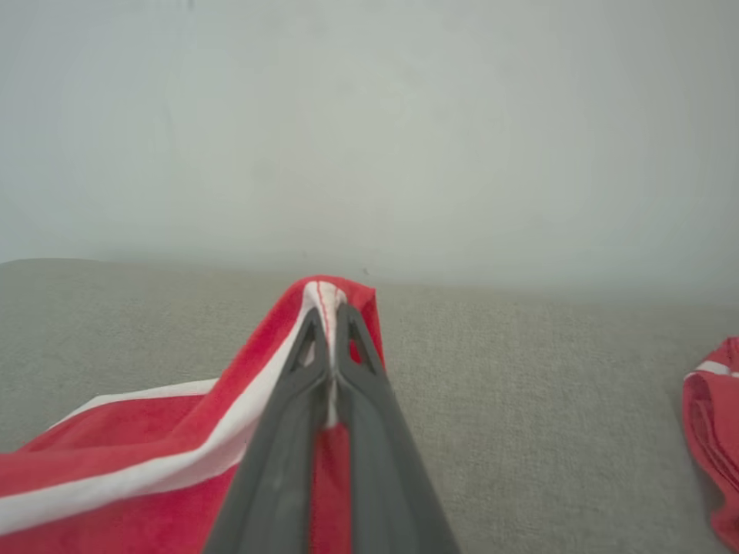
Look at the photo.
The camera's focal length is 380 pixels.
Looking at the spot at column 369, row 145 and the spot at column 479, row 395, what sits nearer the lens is the spot at column 479, row 395.
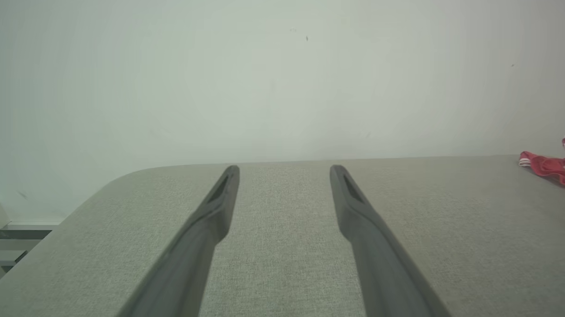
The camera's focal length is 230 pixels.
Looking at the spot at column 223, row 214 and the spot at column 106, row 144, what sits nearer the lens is the spot at column 223, row 214.
